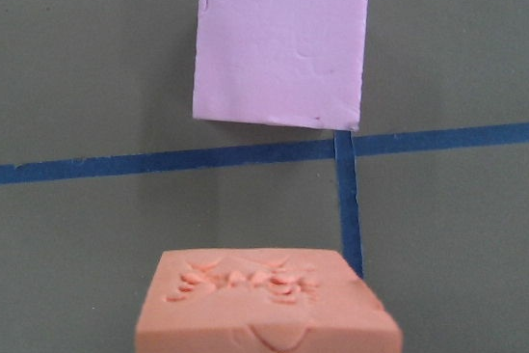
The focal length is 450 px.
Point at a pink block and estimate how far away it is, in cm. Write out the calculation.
Pixel: (279, 42)
Edges: (196, 38), (364, 49)
Span in the image = sqrt((364 - 196)^2 + (49 - 38)^2) = 168 px
Physical span: about 6.2 cm
Depth = focal length * physical span / span in the image = 450 * 6.2 / 168 = 16.6 cm
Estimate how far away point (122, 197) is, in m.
0.227
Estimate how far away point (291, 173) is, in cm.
22.5
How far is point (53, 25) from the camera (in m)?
0.224
